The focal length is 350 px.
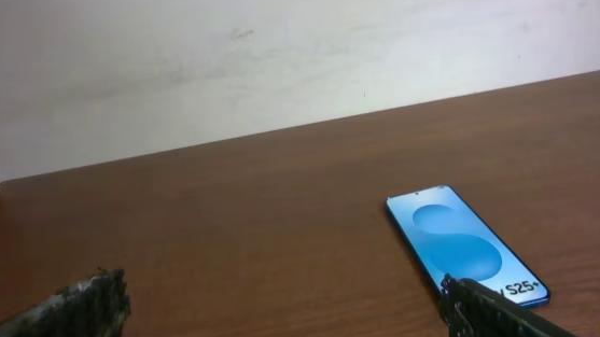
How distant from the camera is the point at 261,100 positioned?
0.604 meters

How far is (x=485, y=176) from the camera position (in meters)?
0.409

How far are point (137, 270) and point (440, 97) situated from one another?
0.545 m

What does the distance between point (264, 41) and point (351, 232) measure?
34.8cm

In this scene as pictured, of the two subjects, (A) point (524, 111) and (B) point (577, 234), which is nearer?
(B) point (577, 234)

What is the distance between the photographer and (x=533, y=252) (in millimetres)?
304

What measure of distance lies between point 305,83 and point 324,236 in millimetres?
314

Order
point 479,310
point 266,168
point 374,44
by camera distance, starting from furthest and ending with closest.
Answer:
1. point 374,44
2. point 266,168
3. point 479,310

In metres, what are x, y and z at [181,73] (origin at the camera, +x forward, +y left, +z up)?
(0.573, 0.196, 0.157)

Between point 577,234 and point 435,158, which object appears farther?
point 435,158

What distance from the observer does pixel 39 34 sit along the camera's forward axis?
20.93 inches

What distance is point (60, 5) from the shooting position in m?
0.514

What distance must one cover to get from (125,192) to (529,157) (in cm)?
55.4

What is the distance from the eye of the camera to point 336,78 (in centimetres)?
59.3

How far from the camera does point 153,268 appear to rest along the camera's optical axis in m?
0.367

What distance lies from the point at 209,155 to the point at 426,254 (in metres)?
0.394

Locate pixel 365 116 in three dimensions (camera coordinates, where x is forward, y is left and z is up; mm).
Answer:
(614, -114, 90)

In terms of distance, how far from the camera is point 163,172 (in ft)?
1.839

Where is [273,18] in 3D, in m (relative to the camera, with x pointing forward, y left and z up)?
(0.542, 0.042, 0.232)

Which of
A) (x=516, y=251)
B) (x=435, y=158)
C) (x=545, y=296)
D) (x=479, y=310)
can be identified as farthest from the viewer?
(x=435, y=158)

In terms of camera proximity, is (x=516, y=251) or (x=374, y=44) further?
(x=374, y=44)

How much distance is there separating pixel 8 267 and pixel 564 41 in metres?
0.877

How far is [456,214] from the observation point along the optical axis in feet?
1.142
